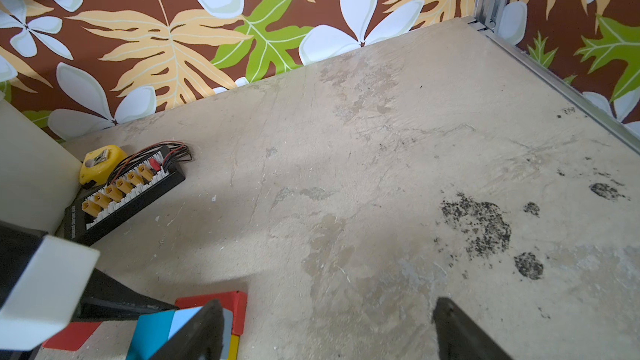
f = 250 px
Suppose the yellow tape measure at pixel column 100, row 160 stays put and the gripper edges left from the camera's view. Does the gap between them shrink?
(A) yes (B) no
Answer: (A)
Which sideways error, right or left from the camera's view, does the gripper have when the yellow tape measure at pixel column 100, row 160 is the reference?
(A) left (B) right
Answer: (B)
